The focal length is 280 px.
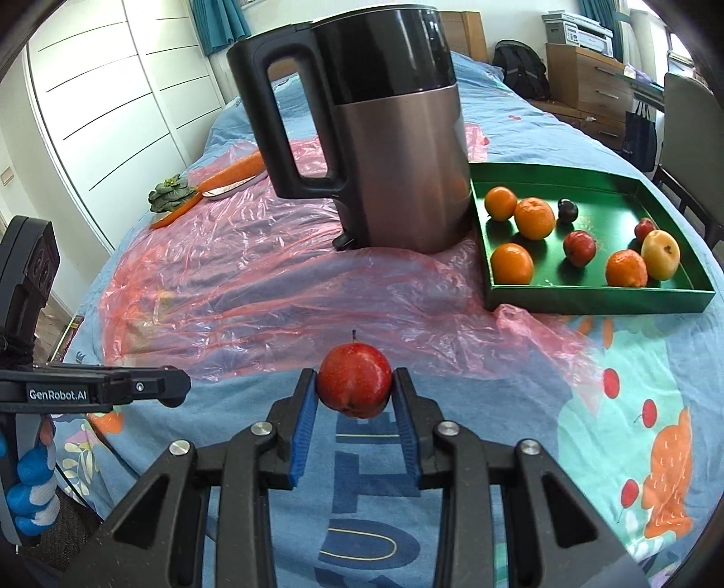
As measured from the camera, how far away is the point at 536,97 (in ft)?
3.318

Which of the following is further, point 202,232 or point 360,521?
point 202,232

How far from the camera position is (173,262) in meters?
0.382

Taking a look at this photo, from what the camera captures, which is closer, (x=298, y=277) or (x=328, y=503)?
(x=328, y=503)

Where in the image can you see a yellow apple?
(660, 253)

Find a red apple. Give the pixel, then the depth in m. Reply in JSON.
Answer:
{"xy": [354, 379], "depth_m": 0.106}

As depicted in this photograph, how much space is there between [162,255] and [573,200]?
0.648 meters

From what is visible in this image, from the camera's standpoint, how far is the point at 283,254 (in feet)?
1.009

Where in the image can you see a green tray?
(597, 300)

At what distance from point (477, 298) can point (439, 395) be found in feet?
0.272

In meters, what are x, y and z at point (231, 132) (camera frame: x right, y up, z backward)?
(-0.582, 0.815, -1.055)

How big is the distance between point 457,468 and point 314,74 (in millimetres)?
244

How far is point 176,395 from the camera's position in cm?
14.4

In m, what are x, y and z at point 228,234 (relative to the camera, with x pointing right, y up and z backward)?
(-0.191, 0.106, -0.386)

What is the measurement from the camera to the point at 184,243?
0.413 metres

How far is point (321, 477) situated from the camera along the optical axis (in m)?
0.154

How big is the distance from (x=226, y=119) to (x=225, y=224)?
1136mm

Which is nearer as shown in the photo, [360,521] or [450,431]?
[450,431]

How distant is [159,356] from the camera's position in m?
0.259

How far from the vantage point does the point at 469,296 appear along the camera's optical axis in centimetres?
20.0

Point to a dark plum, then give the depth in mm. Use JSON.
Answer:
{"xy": [567, 210], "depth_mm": 225}
